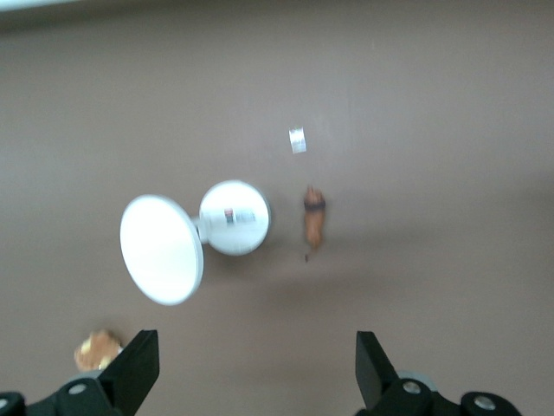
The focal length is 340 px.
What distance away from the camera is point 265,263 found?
1.942 feet

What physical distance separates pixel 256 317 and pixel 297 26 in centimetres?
50.2

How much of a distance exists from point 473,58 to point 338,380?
23.06 inches

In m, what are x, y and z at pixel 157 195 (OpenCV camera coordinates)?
(-0.219, -0.029, 0.598)

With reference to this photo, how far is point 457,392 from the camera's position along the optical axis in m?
0.581

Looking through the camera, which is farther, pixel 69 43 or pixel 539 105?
pixel 69 43

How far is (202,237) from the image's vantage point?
481mm

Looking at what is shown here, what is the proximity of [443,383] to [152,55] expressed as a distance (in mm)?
761

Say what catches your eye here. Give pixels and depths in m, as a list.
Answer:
- lion statue [314,222]: 0.529 m

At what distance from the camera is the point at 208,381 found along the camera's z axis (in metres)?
0.627

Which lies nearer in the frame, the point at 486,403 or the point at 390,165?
the point at 486,403

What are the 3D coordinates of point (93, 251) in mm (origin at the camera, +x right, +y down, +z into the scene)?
(-346, 75, 622)

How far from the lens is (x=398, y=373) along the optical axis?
1.857 feet

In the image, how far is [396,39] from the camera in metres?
0.532

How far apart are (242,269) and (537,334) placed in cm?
51.0

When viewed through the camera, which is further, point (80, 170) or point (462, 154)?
point (80, 170)

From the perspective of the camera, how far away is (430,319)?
0.573 metres

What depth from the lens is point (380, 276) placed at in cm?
57.3
